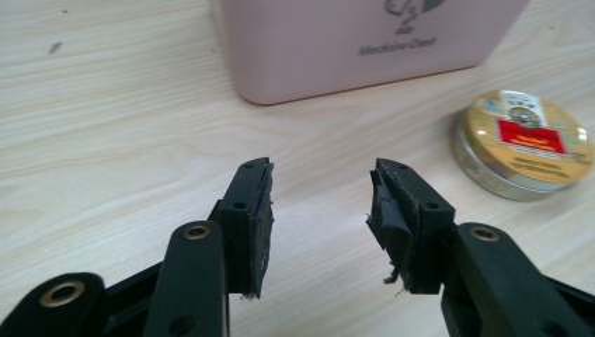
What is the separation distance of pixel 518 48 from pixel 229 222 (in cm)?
30.6

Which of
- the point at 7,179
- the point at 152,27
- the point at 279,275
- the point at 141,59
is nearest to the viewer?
the point at 279,275

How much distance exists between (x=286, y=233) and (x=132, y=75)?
0.162 metres

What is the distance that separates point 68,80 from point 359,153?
0.207 metres

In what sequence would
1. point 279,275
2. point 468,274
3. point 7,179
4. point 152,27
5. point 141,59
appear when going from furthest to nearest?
point 152,27, point 141,59, point 7,179, point 279,275, point 468,274

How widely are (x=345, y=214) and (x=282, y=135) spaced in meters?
0.064

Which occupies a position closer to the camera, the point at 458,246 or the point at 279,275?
the point at 458,246

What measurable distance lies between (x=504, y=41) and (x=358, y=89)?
0.157 m

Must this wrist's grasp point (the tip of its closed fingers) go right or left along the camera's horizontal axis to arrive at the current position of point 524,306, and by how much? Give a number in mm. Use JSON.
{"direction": "right", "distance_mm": 28}

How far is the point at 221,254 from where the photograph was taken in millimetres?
64

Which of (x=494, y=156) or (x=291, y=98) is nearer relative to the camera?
(x=494, y=156)

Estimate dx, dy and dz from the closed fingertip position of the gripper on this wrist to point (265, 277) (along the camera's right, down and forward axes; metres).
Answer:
(-0.025, 0.045, 0.032)

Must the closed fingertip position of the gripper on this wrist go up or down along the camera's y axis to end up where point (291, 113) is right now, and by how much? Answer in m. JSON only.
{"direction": "up", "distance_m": 0.045}

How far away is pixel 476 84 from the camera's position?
0.233 meters

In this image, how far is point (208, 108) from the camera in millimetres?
203

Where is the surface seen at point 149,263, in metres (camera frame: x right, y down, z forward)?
(-0.071, 0.046, 0.146)

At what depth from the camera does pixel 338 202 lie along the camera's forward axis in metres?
0.170

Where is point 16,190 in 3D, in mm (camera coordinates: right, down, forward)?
(-152, 12, 163)

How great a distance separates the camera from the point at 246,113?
0.203 m

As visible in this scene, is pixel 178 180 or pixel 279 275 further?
pixel 178 180

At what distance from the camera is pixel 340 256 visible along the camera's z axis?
0.153 metres

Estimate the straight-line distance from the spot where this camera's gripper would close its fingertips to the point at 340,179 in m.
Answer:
0.067

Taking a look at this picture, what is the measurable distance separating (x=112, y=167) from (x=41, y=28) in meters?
0.162

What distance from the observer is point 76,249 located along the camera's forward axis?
14.8 cm

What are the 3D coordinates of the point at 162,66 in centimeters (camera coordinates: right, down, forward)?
(-10.0, -7.5, 22.3)

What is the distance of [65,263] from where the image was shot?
144 mm

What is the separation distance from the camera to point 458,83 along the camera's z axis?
9.16 inches
